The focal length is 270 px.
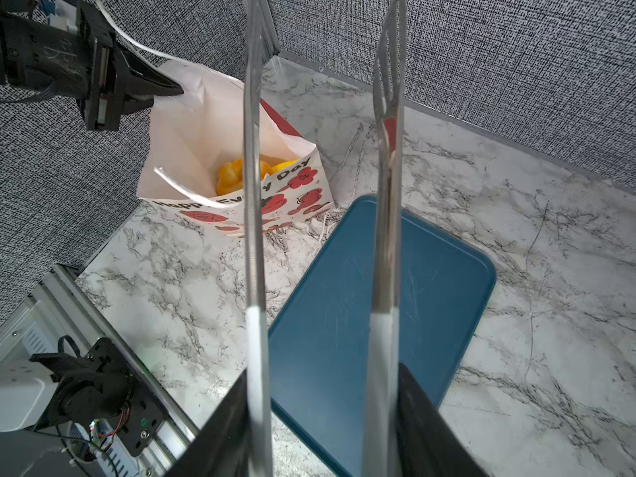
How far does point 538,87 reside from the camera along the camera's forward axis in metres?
0.448

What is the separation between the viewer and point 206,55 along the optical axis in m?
0.647

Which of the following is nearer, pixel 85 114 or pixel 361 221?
pixel 85 114

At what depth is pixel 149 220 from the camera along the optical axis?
0.603 metres

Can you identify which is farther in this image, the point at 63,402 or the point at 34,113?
the point at 34,113

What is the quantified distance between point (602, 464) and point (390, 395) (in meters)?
0.490

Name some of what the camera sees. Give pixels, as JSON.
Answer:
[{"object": "bread", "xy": [235, 175]}]

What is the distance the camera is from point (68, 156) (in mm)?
501

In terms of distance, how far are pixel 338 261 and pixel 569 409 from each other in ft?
1.245

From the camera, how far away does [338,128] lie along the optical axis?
0.604 meters

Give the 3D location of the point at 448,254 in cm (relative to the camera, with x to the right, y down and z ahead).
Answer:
(22.8, 2.5, 46.1)

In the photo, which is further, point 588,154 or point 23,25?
point 588,154

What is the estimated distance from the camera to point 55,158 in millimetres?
488

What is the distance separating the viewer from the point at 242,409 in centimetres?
7.8

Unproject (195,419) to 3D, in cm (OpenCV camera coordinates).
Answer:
(-19.8, 27.5, 44.6)

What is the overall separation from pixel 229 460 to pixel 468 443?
1.442 ft

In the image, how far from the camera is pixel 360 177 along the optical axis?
54.9 centimetres

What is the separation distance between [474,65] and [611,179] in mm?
311
